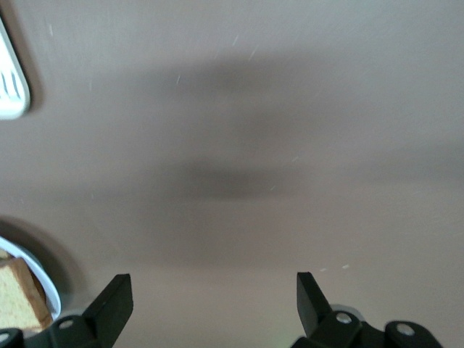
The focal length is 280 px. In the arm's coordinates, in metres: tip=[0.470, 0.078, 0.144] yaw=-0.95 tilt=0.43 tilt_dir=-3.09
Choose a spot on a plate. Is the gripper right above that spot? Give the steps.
Plate: pixel (15, 250)
Spot straight below the gripper: (255, 168)
Error right in the picture ≈ -0.336 m
Error up in the picture ≈ -0.147 m
Picture right, in the arm's axes = (cos(yaw), sin(yaw)) = (cos(-0.95), sin(-0.95)) = (0.582, -0.813)
Picture up, in the arm's axes = (-sin(yaw), cos(yaw)) = (0.813, 0.582)
Move = error right × picture right + error up × picture up = -0.336 × (0.582, -0.813) + (-0.147) × (0.813, 0.582) = (-0.315, 0.188) m
Target = tip + move = (0.470, 0.078) + (-0.315, 0.188) = (0.155, 0.266) m
Length of the move = √((-0.315)² + 0.188²) = 0.367 m
Lined up (within 0.02 m)? 0.367 ≥ 0.02, so no
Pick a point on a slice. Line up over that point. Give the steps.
Slice: pixel (25, 311)
Spot straight below the gripper: (255, 168)
Error right in the picture ≈ -0.352 m
Error up in the picture ≈ -0.261 m
Picture right, in the arm's axes = (cos(yaw), sin(yaw)) = (cos(-0.95), sin(-0.95)) = (0.582, -0.813)
Picture up, in the arm's axes = (-sin(yaw), cos(yaw)) = (0.813, 0.582)
Move = error right × picture right + error up × picture up = -0.352 × (0.582, -0.813) + (-0.261) × (0.813, 0.582) = (-0.417, 0.134) m
Target = tip + move = (0.470, 0.078) + (-0.417, 0.134) = (0.053, 0.212) m
Length of the move = √((-0.417)² + 0.134²) = 0.438 m
Lined up to begin with (within 0.02 m)? 0.438 ≥ 0.02, so no
